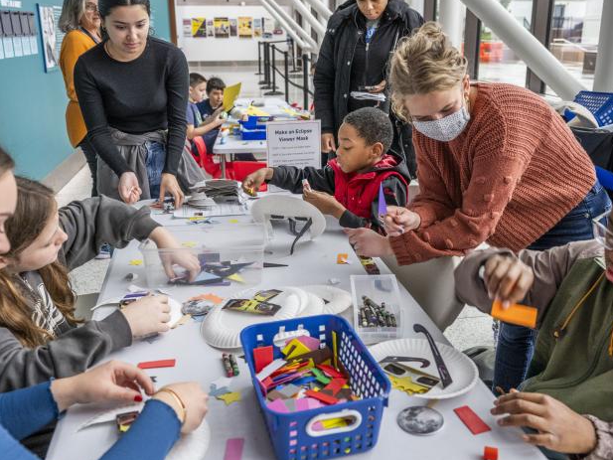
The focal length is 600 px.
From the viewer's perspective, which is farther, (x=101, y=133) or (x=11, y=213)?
(x=101, y=133)

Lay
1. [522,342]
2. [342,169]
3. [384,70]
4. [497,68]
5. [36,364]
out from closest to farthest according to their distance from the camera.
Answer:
[36,364], [522,342], [342,169], [384,70], [497,68]

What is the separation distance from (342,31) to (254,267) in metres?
2.21

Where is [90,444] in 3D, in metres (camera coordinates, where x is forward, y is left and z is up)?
(0.98, 0.35, -0.35)

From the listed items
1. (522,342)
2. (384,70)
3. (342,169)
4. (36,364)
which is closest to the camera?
(36,364)

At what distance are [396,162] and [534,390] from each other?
1372 millimetres

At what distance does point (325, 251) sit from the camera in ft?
6.01

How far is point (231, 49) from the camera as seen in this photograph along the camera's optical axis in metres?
12.8

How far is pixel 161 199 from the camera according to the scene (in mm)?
2357

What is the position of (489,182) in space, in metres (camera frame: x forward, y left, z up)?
(1.47, -0.45, 0.12)

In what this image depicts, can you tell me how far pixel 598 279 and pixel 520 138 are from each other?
1.48 feet

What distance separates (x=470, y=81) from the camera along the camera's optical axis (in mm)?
1582

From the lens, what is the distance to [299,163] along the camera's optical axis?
2.73 meters

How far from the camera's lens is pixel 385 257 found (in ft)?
6.09

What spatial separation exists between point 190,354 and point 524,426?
0.67m

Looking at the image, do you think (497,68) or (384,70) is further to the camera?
(497,68)

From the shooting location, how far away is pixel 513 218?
65.0 inches

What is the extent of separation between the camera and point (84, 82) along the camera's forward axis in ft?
7.98

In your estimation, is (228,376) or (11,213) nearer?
(11,213)

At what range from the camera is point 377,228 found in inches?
83.3

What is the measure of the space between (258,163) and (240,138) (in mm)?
860

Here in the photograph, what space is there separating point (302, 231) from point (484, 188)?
63cm

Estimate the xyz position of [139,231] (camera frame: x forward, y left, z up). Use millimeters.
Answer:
(1763, 491, -6)
